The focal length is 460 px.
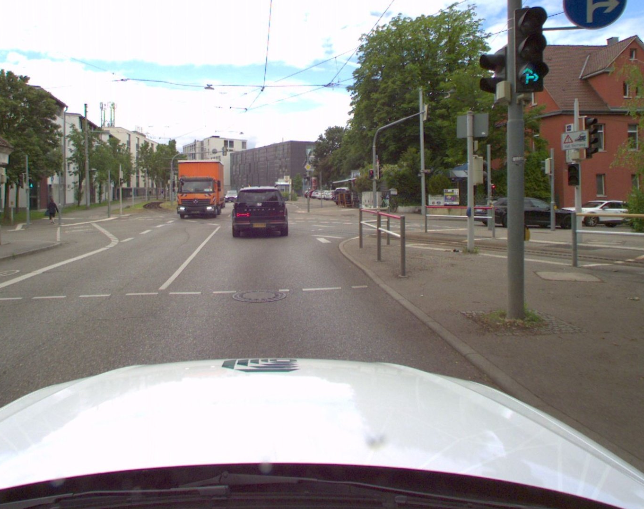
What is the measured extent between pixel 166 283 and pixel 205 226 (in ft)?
45.0

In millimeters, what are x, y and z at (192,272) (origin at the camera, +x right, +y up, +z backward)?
(-2472, -336, -8491)

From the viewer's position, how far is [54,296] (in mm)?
6456

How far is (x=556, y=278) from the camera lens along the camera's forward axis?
24.9 feet

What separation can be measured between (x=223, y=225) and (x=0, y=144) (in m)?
9.94

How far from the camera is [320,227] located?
760 inches

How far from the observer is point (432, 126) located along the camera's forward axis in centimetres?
3854

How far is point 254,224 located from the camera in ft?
46.8

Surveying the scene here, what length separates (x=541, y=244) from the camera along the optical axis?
1332 cm

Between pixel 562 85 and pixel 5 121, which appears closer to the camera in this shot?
pixel 5 121

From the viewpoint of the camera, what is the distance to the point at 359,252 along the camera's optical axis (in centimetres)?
1033

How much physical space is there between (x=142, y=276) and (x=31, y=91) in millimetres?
27566

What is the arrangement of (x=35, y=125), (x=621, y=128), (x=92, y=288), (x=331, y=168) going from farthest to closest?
(x=331, y=168) > (x=621, y=128) > (x=35, y=125) > (x=92, y=288)

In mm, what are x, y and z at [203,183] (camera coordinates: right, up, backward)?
(-7688, 4413, -28189)

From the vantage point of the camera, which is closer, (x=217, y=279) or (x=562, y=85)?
(x=217, y=279)

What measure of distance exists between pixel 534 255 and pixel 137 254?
931 centimetres

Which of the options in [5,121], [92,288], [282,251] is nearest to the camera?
[92,288]

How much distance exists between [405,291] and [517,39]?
3410 mm

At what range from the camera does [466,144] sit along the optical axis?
31.3 metres

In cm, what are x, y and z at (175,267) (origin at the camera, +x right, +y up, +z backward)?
(-299, -28, -903)

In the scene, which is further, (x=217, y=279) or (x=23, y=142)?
(x=23, y=142)

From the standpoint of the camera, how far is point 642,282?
731 centimetres

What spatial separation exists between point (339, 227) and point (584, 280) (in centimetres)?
1226
